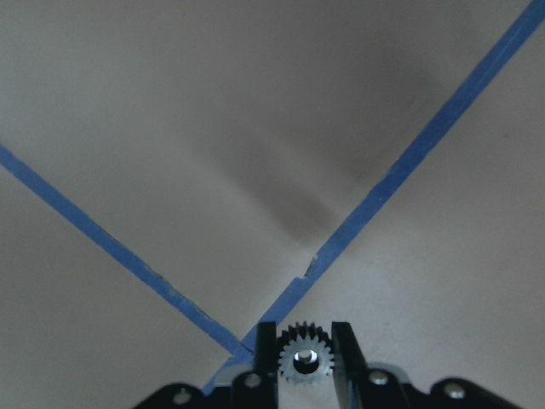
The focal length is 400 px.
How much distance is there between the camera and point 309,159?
20.6cm

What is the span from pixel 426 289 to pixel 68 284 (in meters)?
0.202

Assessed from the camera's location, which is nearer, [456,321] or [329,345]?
[329,345]

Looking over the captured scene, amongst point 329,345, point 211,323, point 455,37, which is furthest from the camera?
point 211,323

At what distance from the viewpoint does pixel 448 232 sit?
20.3 centimetres

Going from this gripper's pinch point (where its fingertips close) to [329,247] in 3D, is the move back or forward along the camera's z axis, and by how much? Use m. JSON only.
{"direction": "forward", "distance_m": 0.051}

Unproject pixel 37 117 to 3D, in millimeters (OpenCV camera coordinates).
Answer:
(-132, -49, 220)

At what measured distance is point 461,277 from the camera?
20.5 centimetres

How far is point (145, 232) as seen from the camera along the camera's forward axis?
0.222 metres

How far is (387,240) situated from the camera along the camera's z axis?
20.7cm

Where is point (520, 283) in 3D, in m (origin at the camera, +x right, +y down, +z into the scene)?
(0.126, 0.040, 0.202)

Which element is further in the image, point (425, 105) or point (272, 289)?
point (272, 289)

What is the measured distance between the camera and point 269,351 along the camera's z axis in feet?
0.437

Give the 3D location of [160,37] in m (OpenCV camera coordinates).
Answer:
(-0.059, -0.087, 0.207)

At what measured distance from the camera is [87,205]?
22.4 cm

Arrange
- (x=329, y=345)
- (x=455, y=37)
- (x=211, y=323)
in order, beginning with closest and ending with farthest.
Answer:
(x=329, y=345)
(x=455, y=37)
(x=211, y=323)

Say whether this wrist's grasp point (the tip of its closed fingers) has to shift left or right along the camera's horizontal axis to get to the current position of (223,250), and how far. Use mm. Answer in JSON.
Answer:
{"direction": "left", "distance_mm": 40}

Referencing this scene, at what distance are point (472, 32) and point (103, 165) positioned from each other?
0.661 feet

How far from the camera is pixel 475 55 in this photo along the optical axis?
0.191 m

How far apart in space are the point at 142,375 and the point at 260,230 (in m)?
0.113

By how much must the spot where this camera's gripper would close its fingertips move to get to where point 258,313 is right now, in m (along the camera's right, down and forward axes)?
(-0.021, 0.003, 0.060)

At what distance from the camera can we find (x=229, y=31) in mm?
202

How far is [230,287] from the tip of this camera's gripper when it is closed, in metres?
0.071

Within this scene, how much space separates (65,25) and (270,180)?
137mm

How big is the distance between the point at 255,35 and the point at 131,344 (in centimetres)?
18.6

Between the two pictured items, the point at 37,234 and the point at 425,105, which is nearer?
the point at 425,105

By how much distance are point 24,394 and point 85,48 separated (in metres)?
0.213
